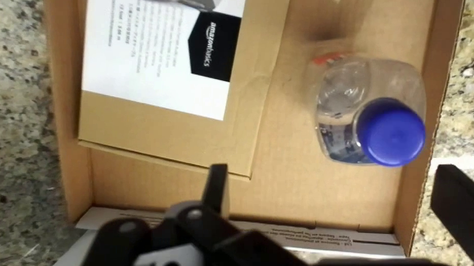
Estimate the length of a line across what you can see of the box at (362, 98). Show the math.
True size ≈ 15.3 cm
Edge pixels: (272, 78), (438, 115)
Size in pixels = √((438 - 272)² + (115 - 78)²) = 170 px
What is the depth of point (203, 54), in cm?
33.5
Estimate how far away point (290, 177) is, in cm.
38.6
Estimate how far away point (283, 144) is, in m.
0.375
